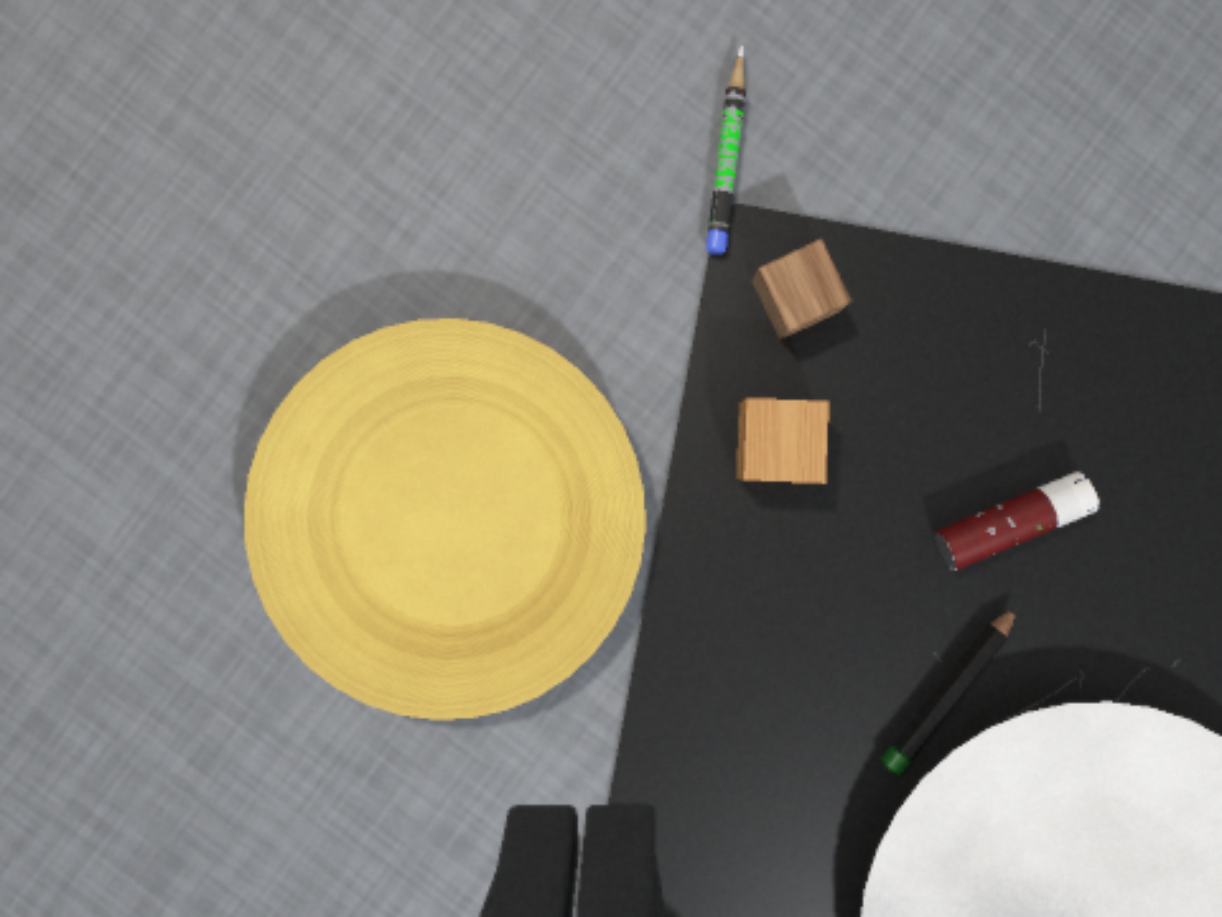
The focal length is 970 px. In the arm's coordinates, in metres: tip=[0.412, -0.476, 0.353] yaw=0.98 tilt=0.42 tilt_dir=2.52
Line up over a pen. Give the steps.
Pen: pixel (726, 161)
Going straight down, the gripper lands at: (631, 566)
Gap right in the image ≈ 0.042 m
Gap up in the image ≈ 0.169 m
Image right, in the arm's axes = (cos(yaw), sin(yaw)) = (cos(0.98), sin(0.98)) = (0.557, 0.830)
Image up, in the arm's axes = (-sin(yaw), cos(yaw)) = (-0.830, 0.557)
Move = gap right * image right + gap up * image up = 0.042 * (0.557, 0.830) + 0.169 * (-0.830, 0.557) = (-0.117, 0.129) m
Goal = tip + move = (0.412, -0.476) + (-0.117, 0.129) = (0.295, -0.347) m
Length of the move = sqrt((-0.117)^2 + 0.129^2) = 0.174 m
Lined up before moving (within 0.02 m)? 0.174 >= 0.02, so no
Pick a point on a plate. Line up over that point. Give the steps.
Plate: pixel (444, 518)
Going straight down, the gripper lands at: (631, 566)
Gap right in the image ≈ -0.080 m
Gap up in the image ≈ 0.020 m
Image right, in the arm's axes = (cos(yaw), sin(yaw)) = (cos(0.98), sin(0.98)) = (0.557, 0.830)
Image up, in the arm's axes = (-sin(yaw), cos(yaw)) = (-0.830, 0.557)
Move = gap right * image right + gap up * image up = -0.080 * (0.557, 0.830) + 0.020 * (-0.830, 0.557) = (-0.061, -0.055) m
Goal = tip + move = (0.412, -0.476) + (-0.061, -0.055) = (0.351, -0.531) m
Length of the move = sqrt((-0.061)^2 + (-0.055)^2) = 0.082 m
Lined up before moving (within 0.02 m)? 0.082 >= 0.02, so no
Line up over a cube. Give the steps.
Cube: pixel (782, 441)
Going straight down, the gripper lands at: (631, 566)
Gap right in the image ≈ 0.062 m
Gap up in the image ≈ 0.050 m
Image right, in the arm's axes = (cos(yaw), sin(yaw)) = (cos(0.98), sin(0.98)) = (0.557, 0.830)
Image up, in the arm's axes = (-sin(yaw), cos(yaw)) = (-0.830, 0.557)
Move = gap right * image right + gap up * image up = 0.062 * (0.557, 0.830) + 0.050 * (-0.830, 0.557) = (-0.007, 0.079) m
Goal = tip + move = (0.412, -0.476) + (-0.007, 0.079) = (0.405, -0.397) m
Length of the move = sqrt((-0.007)^2 + 0.079^2) = 0.079 m
Lined up before moving (within 0.02 m)? 0.079 >= 0.02, so no
